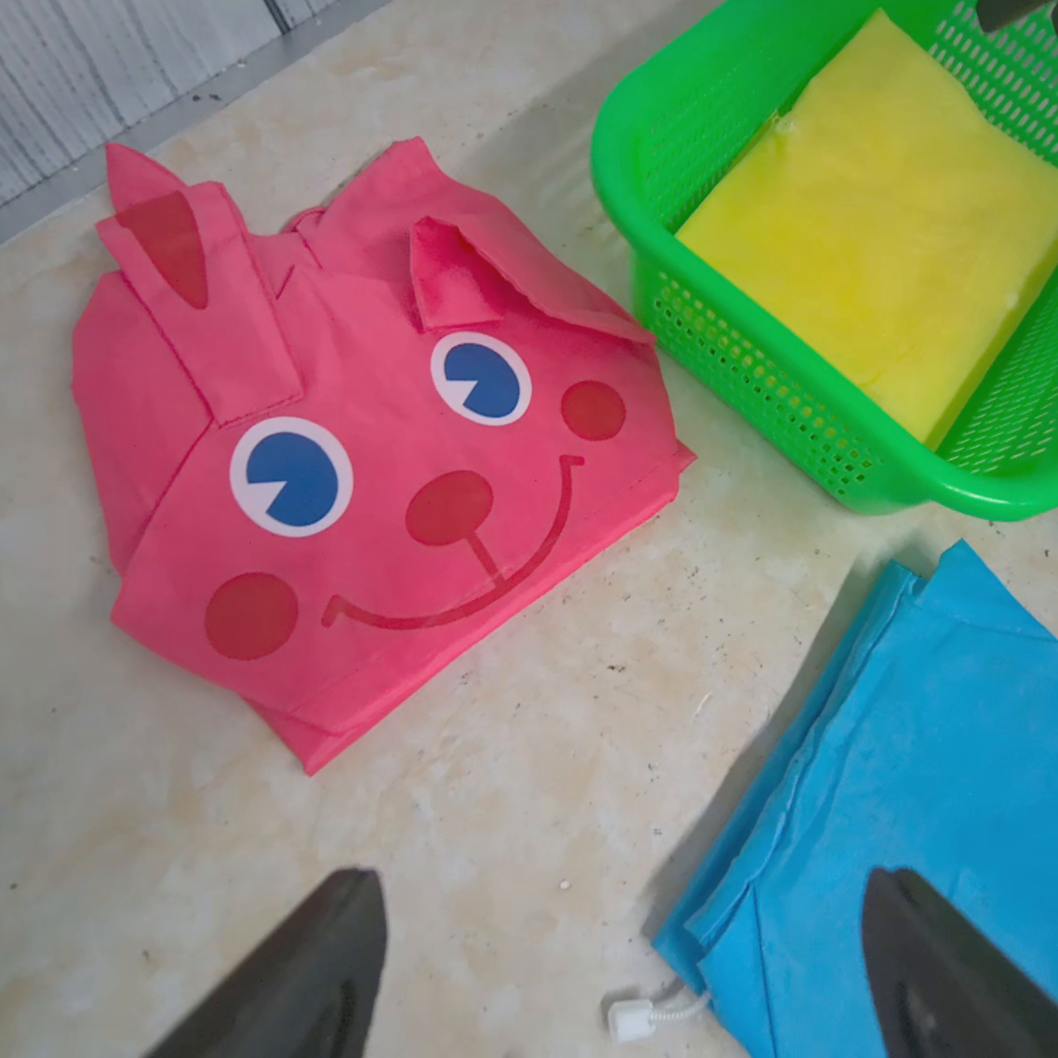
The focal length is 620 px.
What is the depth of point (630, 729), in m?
0.286
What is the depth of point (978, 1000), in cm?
6.5
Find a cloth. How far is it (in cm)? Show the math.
Position in the image: (375, 408)
Opposite edges: (133, 152), (495, 627)
Size in the image = √((495 - 133)² + (627 - 152)²) = 597 px
Actual size ≈ 29.0 cm
Distance = focal length × actual size / size in the image = 620 × 29.0 / 597 = 30.1 cm
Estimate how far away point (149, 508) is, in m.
0.262
